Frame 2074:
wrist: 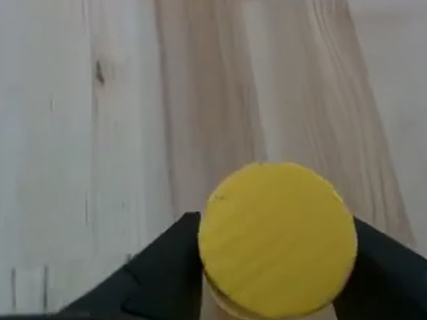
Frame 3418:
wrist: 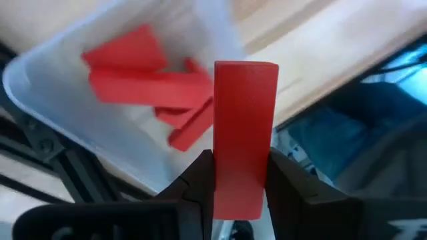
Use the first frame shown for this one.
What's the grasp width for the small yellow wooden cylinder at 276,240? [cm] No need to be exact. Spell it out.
three centimetres

